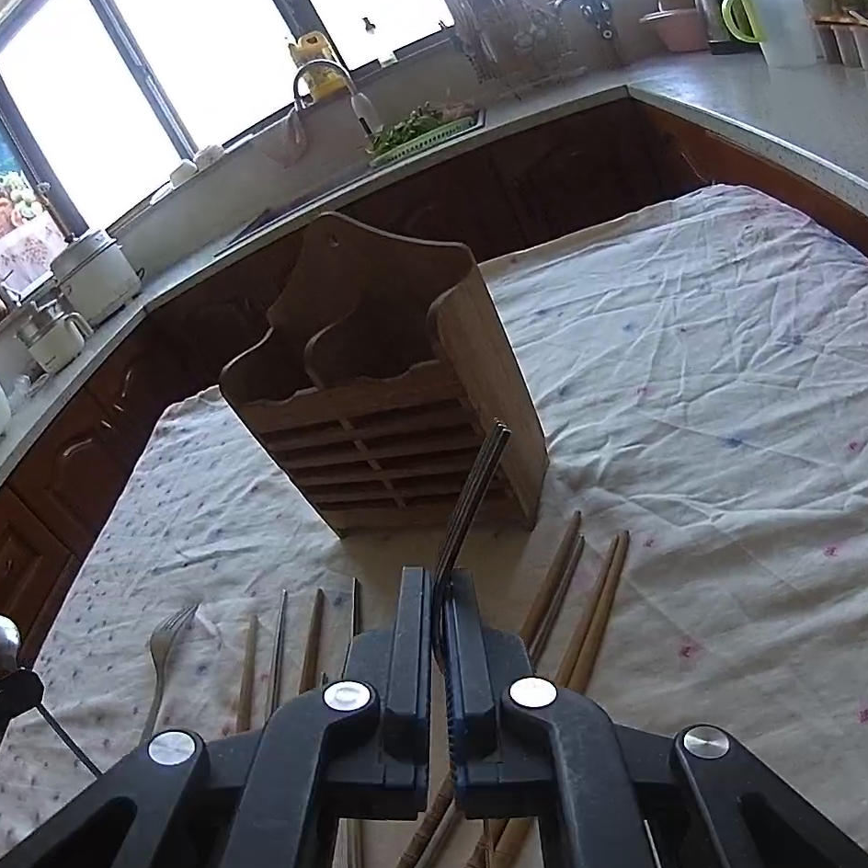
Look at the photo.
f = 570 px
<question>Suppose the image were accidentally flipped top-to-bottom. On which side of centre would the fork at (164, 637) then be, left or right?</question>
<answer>left</answer>
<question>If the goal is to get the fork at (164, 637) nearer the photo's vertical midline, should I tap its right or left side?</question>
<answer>left</answer>
